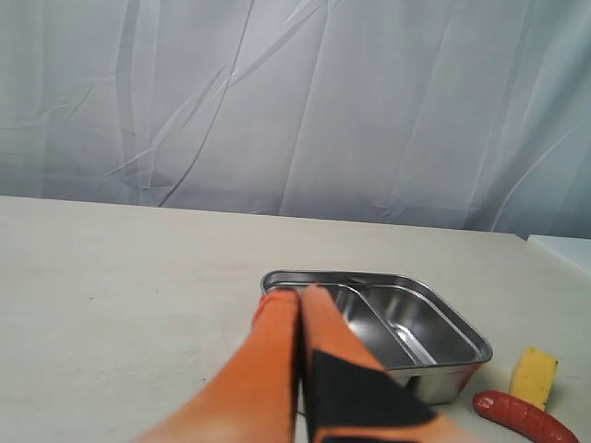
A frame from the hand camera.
Turning the photo 90 degrees so its right edge becomes the bottom, would the cheese be below or above the gripper?
[1] above
[2] below
Answer: 2
To set a cup down as far from the cheese as possible, which side of the image should it go on, right or left?
[1] right
[2] left
Answer: 2
